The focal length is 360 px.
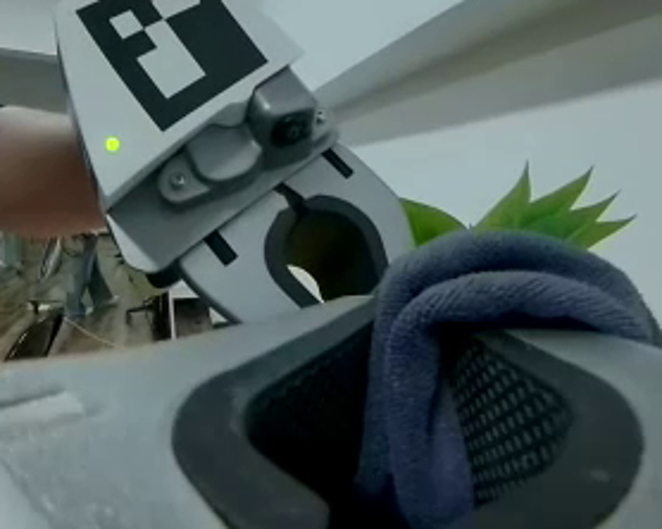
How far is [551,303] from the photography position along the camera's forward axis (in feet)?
0.266

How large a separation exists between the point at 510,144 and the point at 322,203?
1.727 feet

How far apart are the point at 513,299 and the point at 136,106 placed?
0.128 metres

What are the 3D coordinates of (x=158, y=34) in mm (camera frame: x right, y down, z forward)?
(-66, -74, 109)

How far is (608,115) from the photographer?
0.375m

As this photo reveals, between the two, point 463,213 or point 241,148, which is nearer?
point 241,148

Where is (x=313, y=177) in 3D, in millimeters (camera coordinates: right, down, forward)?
(-9, -37, 159)

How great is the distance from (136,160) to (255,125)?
0.147 feet

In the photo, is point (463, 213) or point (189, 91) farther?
point (463, 213)

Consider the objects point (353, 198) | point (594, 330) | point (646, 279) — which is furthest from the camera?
point (646, 279)

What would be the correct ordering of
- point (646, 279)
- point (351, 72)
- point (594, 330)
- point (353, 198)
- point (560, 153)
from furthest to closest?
point (351, 72) > point (560, 153) > point (646, 279) > point (353, 198) > point (594, 330)

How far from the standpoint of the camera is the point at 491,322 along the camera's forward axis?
0.088 metres

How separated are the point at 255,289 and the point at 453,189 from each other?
25.13 inches

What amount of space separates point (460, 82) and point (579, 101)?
11.04 inches

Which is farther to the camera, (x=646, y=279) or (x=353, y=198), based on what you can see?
(x=646, y=279)

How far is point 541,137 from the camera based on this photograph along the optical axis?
0.487 m

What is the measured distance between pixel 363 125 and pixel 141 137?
38.42 inches

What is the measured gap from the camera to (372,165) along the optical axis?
981 millimetres

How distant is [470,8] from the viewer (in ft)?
1.365

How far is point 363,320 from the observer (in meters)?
0.097

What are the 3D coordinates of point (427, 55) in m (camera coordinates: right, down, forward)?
(0.188, -0.419, 0.631)

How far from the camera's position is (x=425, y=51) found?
60.8cm

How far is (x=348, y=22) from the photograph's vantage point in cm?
72.5
